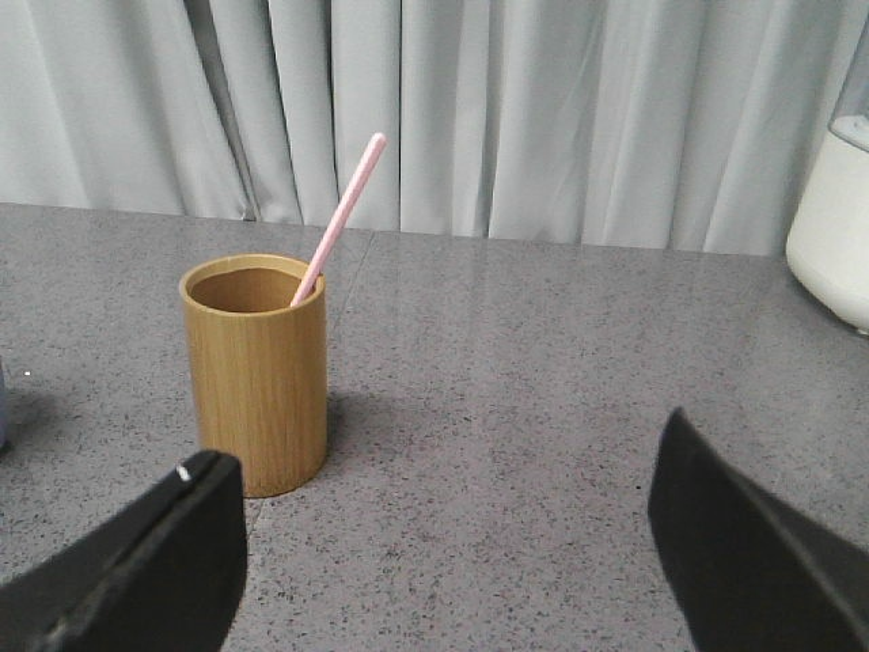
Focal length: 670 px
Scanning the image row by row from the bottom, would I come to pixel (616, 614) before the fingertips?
Yes.
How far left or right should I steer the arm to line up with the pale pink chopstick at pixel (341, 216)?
Left 2.2 inches.
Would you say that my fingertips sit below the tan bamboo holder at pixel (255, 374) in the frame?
Yes.
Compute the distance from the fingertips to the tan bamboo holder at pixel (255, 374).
11.0 inches.
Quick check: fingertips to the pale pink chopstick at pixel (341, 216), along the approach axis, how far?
10.9 inches.
